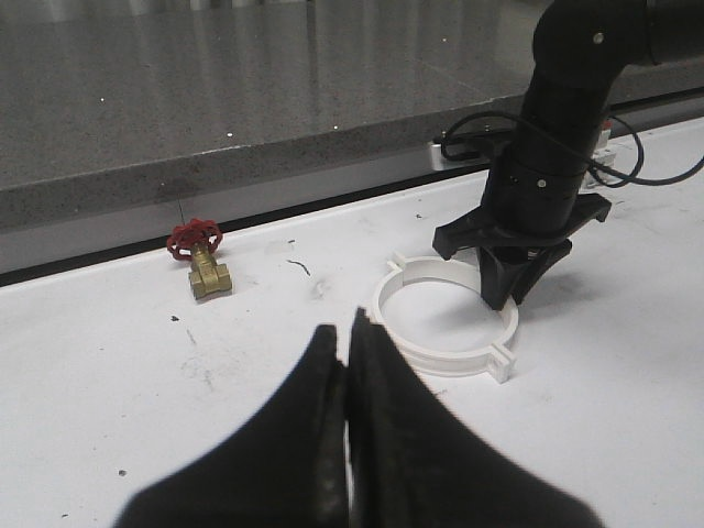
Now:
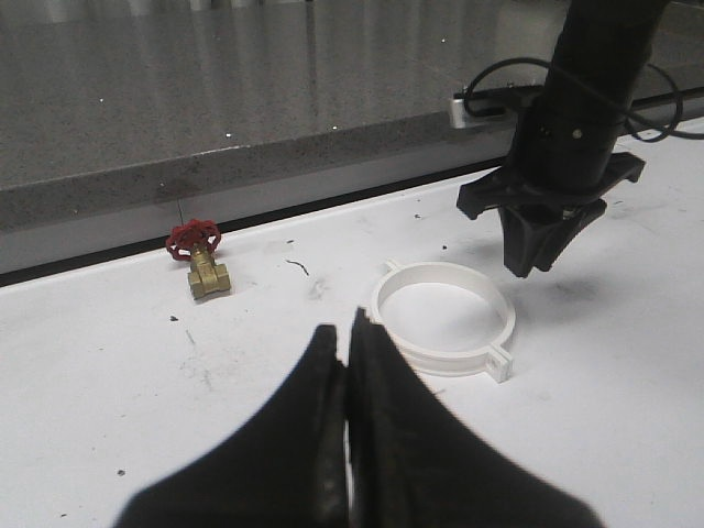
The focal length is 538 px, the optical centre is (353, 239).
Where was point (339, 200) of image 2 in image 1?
[340, 200]
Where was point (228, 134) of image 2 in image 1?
[229, 134]
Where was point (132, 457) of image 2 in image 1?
[133, 457]
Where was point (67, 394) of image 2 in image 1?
[68, 394]
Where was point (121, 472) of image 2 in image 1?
[122, 472]
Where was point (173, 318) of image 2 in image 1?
[174, 318]
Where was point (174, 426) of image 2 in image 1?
[175, 426]
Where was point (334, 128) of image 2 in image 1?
[335, 127]
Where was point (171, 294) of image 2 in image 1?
[172, 294]
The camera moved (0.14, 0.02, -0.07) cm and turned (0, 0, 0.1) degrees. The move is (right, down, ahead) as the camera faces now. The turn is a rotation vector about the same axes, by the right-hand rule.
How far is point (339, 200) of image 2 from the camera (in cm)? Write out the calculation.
Same point in image 1: (340, 200)
Lens distortion: small
Without the rotation = (340, 200) rotated by (0, 0, -0.1) degrees = (340, 200)
Disparity in x = 340 - 339 = 1 px, too small to triangulate
Depth: about 63.5 cm
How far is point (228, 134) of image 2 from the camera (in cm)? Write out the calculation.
Same point in image 1: (229, 134)
Lens distortion: small
Without the rotation = (229, 134) rotated by (0, 0, -0.1) degrees = (229, 134)
Disparity in x = 229 - 228 = 1 px, too small to triangulate
Depth: about 55.6 cm
